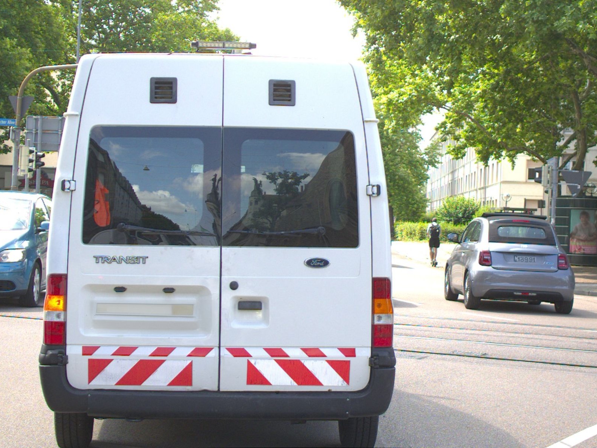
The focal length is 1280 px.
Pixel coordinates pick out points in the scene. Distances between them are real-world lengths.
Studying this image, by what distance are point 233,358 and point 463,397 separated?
3.90 metres

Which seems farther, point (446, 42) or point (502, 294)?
point (446, 42)

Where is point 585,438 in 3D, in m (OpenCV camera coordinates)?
(1.92, 1.43, 8.58)

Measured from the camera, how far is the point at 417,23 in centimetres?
3548

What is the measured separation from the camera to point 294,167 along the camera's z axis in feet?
30.6

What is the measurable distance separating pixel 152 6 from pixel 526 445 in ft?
223

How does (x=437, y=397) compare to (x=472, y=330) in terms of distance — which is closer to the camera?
(x=437, y=397)

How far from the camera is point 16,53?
170 feet

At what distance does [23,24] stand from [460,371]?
154 ft

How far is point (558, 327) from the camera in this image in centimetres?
1713

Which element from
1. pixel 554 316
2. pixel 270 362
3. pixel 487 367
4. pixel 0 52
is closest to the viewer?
pixel 270 362

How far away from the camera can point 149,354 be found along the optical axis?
673cm

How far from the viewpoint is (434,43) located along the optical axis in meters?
34.1

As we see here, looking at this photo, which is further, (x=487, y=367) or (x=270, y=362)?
(x=487, y=367)

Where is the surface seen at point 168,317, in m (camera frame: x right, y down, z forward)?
(-0.69, 0.49, 6.75)

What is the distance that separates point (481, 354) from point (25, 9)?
4874cm

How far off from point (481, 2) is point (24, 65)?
21078mm

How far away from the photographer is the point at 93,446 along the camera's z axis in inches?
288

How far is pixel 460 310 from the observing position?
781 inches

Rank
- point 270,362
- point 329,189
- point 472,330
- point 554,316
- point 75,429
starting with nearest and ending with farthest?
point 270,362 → point 75,429 → point 329,189 → point 472,330 → point 554,316

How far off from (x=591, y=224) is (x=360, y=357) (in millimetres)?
44695

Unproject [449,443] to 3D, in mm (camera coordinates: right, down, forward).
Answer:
(975, 1409, 8286)

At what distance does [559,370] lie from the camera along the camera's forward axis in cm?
1222
